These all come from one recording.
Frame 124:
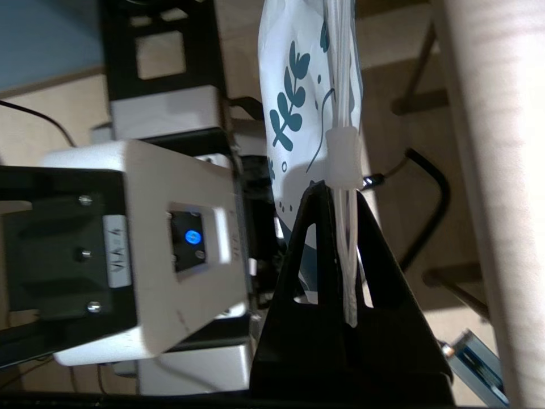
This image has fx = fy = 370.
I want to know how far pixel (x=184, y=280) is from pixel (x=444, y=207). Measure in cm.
74.7 centimetres
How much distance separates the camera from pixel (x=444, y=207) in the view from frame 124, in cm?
85.8 centimetres
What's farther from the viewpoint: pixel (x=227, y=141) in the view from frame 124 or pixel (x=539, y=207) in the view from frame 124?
pixel (x=227, y=141) in the view from frame 124
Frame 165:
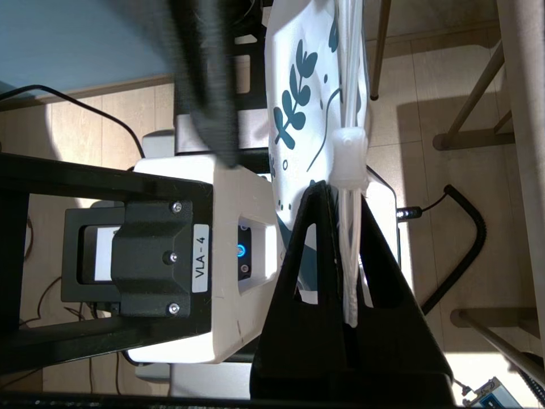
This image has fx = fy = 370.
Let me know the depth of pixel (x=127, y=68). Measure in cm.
115.2 centimetres
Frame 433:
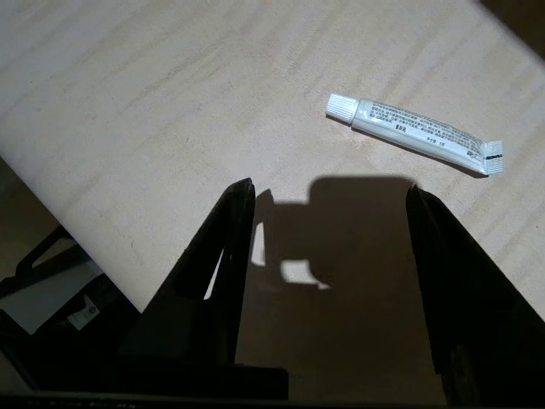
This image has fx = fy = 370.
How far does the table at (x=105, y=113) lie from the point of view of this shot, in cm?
18.0 centimetres
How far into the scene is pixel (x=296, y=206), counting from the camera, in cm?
16.3 centimetres
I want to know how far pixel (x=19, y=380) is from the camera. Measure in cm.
39.2 centimetres
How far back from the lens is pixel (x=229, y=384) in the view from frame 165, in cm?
44.3 centimetres
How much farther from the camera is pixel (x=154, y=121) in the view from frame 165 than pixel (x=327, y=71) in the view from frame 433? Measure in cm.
103.3 centimetres
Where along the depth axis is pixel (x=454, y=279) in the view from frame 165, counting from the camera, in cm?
84.0 centimetres
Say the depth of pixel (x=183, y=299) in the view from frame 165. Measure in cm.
22.1 centimetres
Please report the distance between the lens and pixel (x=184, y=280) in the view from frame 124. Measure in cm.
29.2 centimetres
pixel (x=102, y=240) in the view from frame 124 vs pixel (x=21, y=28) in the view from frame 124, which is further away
pixel (x=21, y=28) in the view from frame 124
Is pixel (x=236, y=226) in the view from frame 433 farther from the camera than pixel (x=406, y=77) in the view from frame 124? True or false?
false
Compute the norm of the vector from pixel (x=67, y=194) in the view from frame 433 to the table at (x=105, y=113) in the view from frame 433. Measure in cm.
4.4 centimetres
